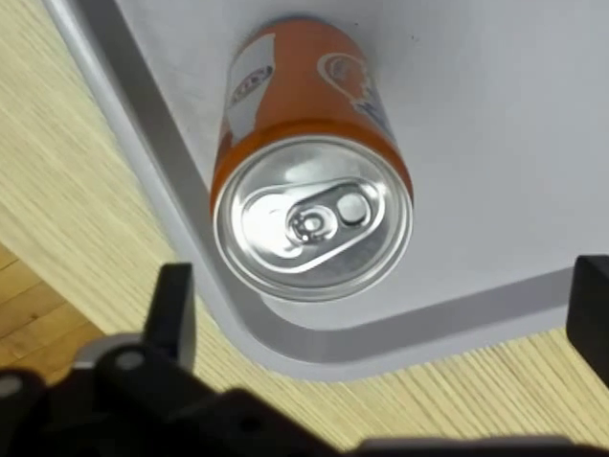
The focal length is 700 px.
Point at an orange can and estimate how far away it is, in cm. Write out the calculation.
Pixel: (311, 160)
Opposite edges: (215, 159), (402, 159)
Apparent size = 402 - 215 = 187 px
Real size ~ 5.0 cm
Depth = focal length * real size / apparent size = 700 * 5.0 / 187 = 18.7 cm
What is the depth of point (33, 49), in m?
0.275
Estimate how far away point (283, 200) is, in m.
0.186
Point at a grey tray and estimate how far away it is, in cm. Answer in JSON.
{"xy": [590, 92], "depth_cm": 27.7}
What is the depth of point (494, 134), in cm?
28.7
